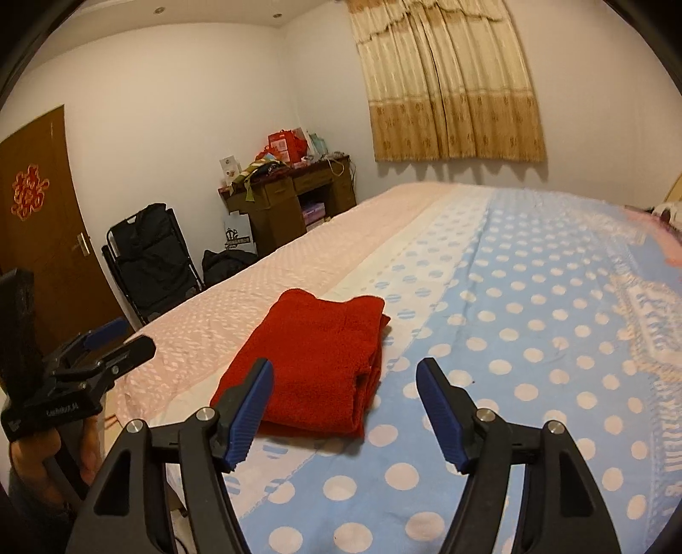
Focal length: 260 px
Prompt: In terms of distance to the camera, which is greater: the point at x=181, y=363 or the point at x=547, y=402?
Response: the point at x=181, y=363

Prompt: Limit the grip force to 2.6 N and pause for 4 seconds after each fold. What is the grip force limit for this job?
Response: The grip force limit is 2.6 N.

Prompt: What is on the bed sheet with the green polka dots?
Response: The dots are white, not green; a red cloth is on it.

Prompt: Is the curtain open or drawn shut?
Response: Drawn shut.

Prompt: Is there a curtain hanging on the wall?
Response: Yes, there is.

